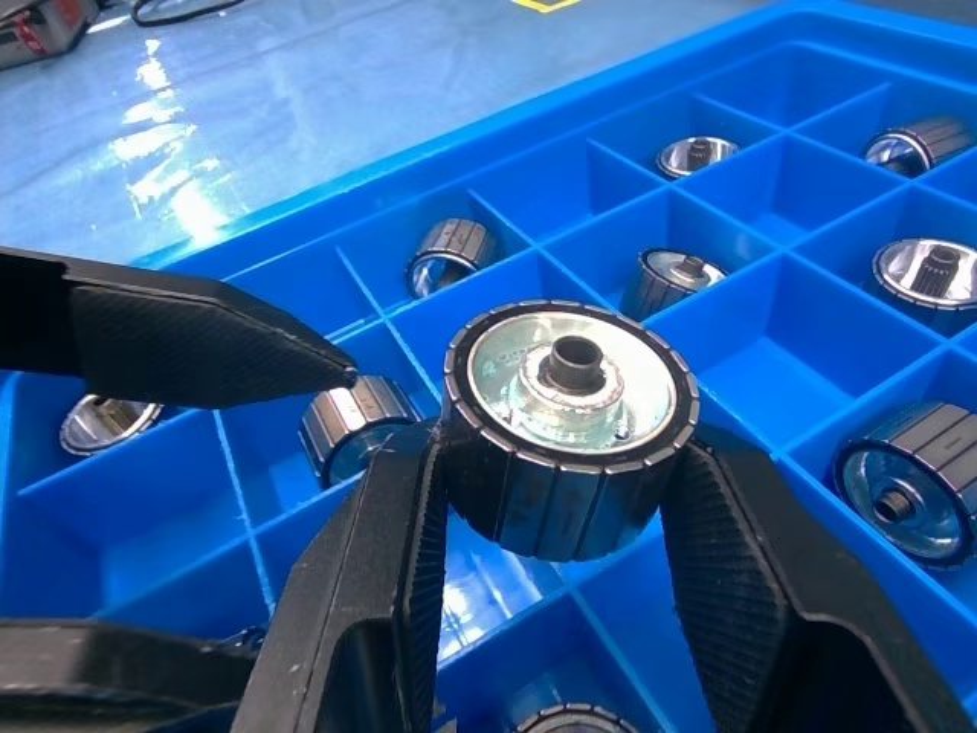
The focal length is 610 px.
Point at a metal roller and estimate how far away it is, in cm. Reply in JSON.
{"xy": [571, 405], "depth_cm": 8.2}
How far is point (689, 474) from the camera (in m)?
0.08
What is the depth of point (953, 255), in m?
0.18
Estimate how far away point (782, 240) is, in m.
0.23
